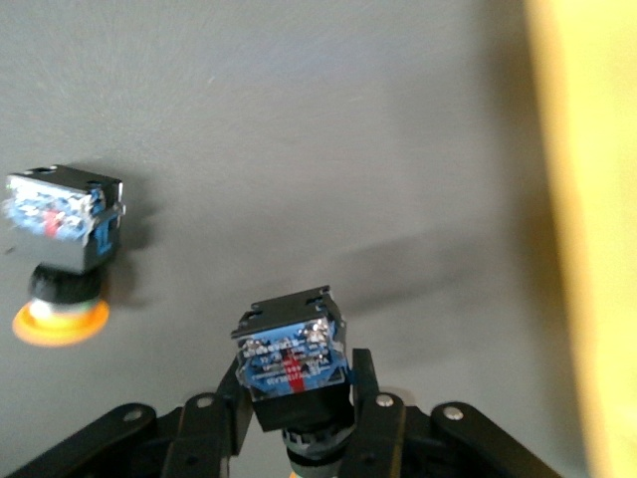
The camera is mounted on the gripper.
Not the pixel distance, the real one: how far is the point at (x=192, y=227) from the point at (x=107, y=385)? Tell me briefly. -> They're about 12.4 centimetres apart.
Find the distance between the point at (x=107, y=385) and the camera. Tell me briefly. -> That's 23.7 centimetres.
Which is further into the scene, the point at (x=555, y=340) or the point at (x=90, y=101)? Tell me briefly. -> The point at (x=555, y=340) is the farther one.
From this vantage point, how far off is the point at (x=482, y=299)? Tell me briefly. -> About 21.2 centimetres from the camera.
